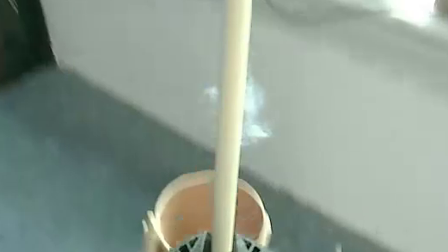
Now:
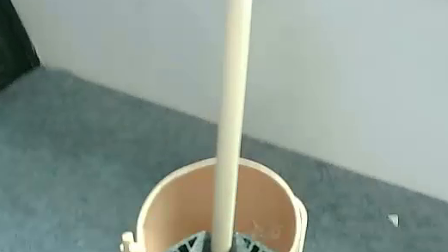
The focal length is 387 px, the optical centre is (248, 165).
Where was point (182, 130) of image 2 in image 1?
[175, 146]
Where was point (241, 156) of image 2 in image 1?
hidden
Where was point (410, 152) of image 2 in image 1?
[360, 198]
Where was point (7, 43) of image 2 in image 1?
[29, 40]
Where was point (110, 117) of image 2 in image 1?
[113, 123]
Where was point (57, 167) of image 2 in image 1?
[60, 159]
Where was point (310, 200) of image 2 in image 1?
[275, 224]
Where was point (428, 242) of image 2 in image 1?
out of view
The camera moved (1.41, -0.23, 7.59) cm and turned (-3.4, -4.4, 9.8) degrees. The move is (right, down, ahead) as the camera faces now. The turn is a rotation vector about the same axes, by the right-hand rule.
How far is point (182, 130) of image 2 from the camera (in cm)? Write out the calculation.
Same point in image 1: (175, 146)
Lens distortion: small
Without the rotation = (175, 146) rotated by (3.4, 4.4, -9.8) degrees = (201, 133)
Parallax in x = 201 - 182 = 19 px
Pixels from centre = 201 - 248 = -47 px
Depth = (focal length * move right - pixels from centre * move ahead) / parallax = (387 * 1.41 - (-47) * 7.59) / 19 = (545.67 - (-356.73)) / 19 = 902.4 / 19 = 47.5 cm
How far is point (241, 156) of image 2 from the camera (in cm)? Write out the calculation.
Same point in image 1: hidden, so can't triangulate
Depth by eye: about 45.1 cm
